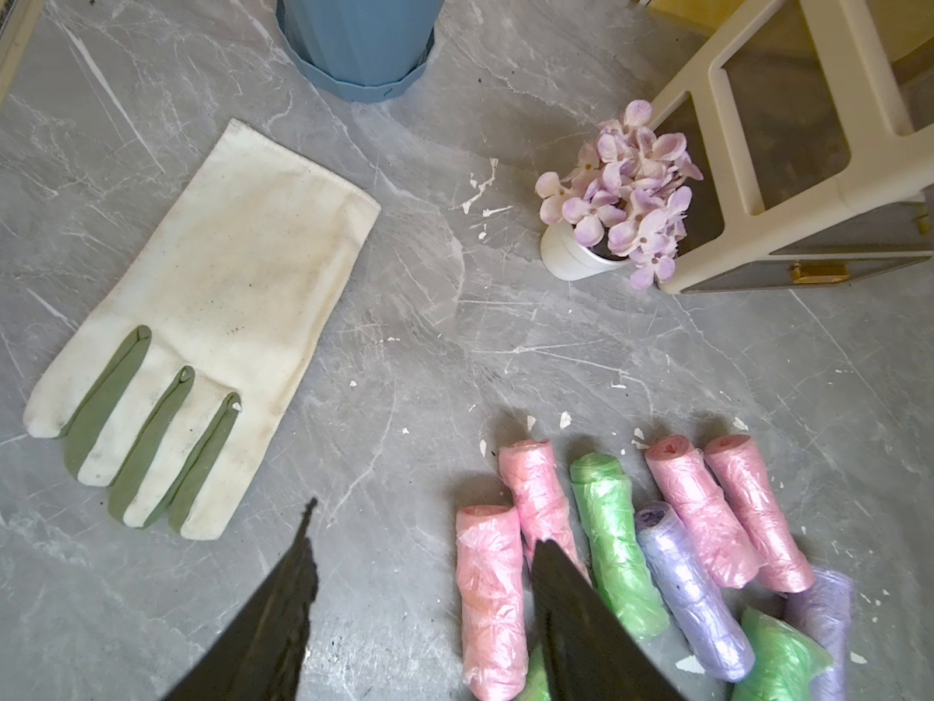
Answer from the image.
Question: Along the approach vector, what's the offset from the TCP to the purple roll at column 717, row 641? (in cm)
Answer: 9.0 cm

Question: Along the approach vector, what's the offset from the TCP to the pink roll at column 732, row 456? (in cm)
Answer: 16.6 cm

Question: Along the approach vector, what's the offset from the TCP to the glove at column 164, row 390? (in cm)
Answer: 14.8 cm

Question: How far should the hand move laterally to line up with the glove? (in cm)
Answer: 16.3 cm left

